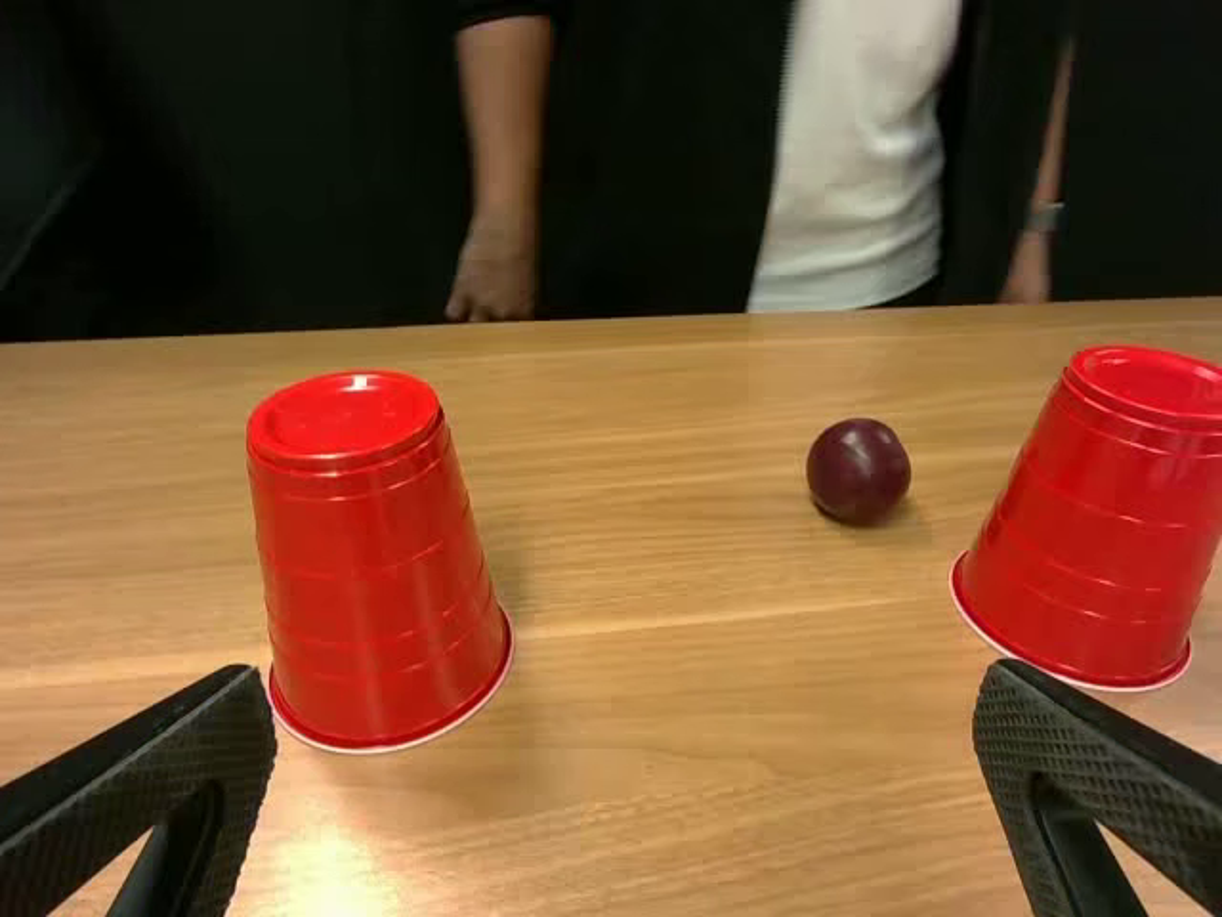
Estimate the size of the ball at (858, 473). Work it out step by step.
Real size ≈ 5.3 cm
Endpoints: (858, 419), (858, 524)
Size in the image = 524 - 419 = 105 px
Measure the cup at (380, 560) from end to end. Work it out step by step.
Real size ≈ 13.5 cm
Endpoints: (362, 370), (398, 747)
Size in the image = √((398 - 362)² + (747 - 370)²) = 379 px
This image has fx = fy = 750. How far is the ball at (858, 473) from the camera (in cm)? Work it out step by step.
Depth = focal length × real size / size in the image = 750 × 5.3 / 105 = 37.9 cm
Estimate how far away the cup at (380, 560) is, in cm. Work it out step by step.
Depth = focal length × real size / size in the image = 750 × 13.5 / 379 = 26.7 cm
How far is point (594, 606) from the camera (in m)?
0.331
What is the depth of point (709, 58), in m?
0.566
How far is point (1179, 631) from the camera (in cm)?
29.2
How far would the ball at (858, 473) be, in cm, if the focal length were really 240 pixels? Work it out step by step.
Depth = focal length × real size / size in the image = 240 × 5.3 / 105 = 12.1 cm
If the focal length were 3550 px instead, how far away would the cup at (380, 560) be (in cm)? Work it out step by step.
Depth = focal length × real size / size in the image = 3550 × 13.5 / 379 = 126.5 cm
